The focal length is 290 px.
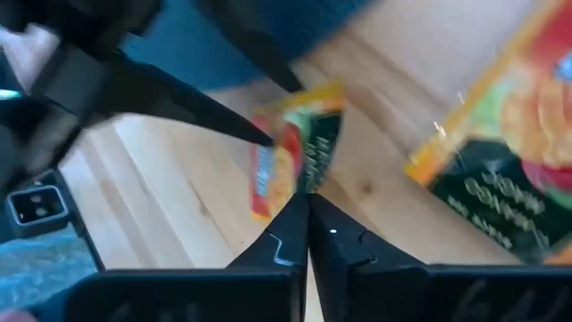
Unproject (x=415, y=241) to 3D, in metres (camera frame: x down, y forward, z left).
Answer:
(0.033, 0.119, -0.053)

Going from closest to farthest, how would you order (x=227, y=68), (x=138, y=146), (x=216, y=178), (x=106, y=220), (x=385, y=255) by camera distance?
(x=385, y=255), (x=227, y=68), (x=216, y=178), (x=138, y=146), (x=106, y=220)

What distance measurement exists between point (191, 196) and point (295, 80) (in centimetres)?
11.9

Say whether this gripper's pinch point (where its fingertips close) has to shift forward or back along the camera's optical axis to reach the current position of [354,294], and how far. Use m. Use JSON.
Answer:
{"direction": "back", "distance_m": 0.048}

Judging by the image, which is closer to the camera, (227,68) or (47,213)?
(227,68)

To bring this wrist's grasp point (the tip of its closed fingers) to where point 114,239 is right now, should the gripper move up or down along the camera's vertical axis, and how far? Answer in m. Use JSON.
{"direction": "down", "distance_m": 0.060}

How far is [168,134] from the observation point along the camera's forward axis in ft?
0.700

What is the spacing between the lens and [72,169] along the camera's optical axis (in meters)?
0.330

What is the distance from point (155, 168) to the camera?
0.752 ft

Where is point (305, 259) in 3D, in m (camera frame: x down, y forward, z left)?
(0.022, 0.063, -0.004)

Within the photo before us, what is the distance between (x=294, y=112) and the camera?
0.129 metres

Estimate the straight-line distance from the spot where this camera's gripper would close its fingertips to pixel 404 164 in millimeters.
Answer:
42

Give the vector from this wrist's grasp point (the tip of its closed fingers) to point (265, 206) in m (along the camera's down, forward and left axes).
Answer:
(0.005, 0.036, 0.020)

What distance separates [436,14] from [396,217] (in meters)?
0.080

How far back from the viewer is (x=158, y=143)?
222 mm

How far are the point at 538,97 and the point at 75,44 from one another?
15.6 centimetres

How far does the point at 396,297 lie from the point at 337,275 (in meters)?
0.028

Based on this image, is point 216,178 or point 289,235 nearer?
point 289,235

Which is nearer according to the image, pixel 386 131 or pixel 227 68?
pixel 386 131

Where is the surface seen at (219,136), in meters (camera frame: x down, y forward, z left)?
(-0.014, 0.181, 0.041)

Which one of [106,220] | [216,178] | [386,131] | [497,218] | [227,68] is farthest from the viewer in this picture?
[106,220]

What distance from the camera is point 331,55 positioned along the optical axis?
0.432ft

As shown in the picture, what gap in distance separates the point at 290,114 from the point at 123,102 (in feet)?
0.219

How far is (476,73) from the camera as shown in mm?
101

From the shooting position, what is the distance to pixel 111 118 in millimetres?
113

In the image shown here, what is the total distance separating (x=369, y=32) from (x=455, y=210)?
0.078 meters

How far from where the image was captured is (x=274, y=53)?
0.123 metres
